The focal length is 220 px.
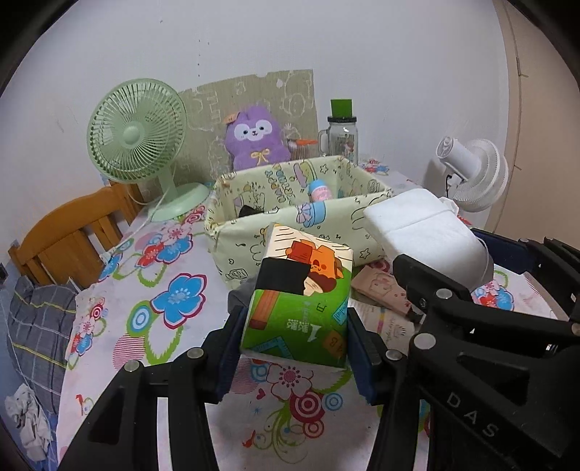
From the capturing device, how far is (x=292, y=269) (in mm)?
110

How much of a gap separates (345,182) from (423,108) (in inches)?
24.32

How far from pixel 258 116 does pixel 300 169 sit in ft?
0.936

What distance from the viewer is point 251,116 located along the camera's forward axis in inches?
18.84

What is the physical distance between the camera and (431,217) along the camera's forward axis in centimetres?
12.8

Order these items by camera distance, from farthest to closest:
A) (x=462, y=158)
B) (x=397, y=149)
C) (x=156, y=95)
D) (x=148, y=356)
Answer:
(x=397, y=149) > (x=462, y=158) > (x=156, y=95) > (x=148, y=356)

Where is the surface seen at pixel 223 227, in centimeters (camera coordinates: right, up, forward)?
(-6.0, 2.3, 19.0)

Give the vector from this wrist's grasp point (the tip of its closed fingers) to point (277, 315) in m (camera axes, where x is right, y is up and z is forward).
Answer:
(-0.006, 0.008, -0.034)

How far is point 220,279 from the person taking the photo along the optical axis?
11.12 inches

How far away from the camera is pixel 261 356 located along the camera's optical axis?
0.296 ft

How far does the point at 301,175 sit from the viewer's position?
328 mm

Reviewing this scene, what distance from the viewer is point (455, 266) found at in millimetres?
103

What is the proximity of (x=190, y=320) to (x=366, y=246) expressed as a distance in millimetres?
222

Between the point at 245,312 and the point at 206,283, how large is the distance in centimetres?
19.6

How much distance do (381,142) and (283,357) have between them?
2.443ft

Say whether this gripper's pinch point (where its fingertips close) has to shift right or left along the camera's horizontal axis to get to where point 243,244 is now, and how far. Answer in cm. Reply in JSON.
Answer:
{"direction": "left", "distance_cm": 4.5}

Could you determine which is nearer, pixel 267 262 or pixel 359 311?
pixel 267 262

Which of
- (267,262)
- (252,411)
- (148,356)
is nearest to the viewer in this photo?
(267,262)

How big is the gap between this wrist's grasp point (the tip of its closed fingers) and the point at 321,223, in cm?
10.4

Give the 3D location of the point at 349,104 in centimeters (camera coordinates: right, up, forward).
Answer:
(13.6, 35.2, 43.1)

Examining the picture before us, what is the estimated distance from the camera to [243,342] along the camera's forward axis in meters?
0.088

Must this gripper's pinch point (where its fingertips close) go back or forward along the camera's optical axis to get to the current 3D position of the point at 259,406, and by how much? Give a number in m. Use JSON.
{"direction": "forward", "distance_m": 0.026}

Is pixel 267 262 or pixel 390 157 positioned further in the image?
pixel 390 157

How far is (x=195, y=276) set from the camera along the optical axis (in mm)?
292

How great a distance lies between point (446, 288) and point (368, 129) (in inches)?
26.96

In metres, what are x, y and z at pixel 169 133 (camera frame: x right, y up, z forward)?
(-0.231, 0.226, 0.328)

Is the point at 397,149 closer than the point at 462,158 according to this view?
No
